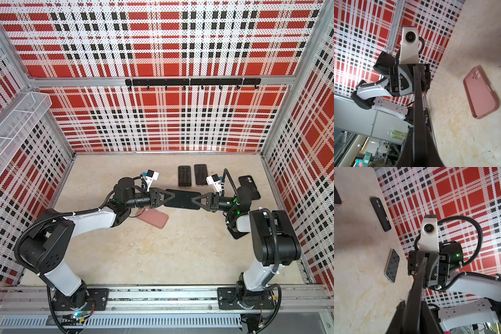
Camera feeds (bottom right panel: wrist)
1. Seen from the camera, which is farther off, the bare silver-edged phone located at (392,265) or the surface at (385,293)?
The bare silver-edged phone located at (392,265) is the more distant one.
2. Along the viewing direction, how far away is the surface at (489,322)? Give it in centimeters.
About 35.1 centimeters from the camera.
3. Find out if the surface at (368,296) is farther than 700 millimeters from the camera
No
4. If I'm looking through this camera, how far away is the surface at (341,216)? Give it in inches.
It's about 10.3 inches away.
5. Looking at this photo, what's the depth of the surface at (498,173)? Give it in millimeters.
The camera is 510 millimeters from the surface at (498,173).
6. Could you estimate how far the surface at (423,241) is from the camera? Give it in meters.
Its depth is about 0.225 meters.
